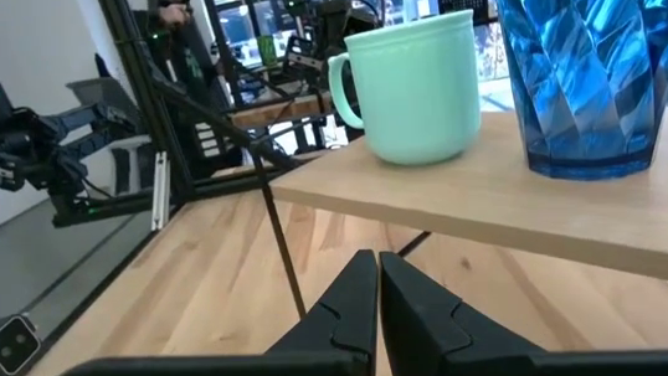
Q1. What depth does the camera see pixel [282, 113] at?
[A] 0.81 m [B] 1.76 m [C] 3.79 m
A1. [B] 1.76 m

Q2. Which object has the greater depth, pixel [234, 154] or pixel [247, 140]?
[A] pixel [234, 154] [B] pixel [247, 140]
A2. [A] pixel [234, 154]

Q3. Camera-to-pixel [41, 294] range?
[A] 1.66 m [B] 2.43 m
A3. [B] 2.43 m

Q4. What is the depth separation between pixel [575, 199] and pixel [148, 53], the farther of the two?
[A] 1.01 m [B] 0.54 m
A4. [B] 0.54 m

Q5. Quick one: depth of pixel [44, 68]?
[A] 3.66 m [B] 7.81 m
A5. [A] 3.66 m

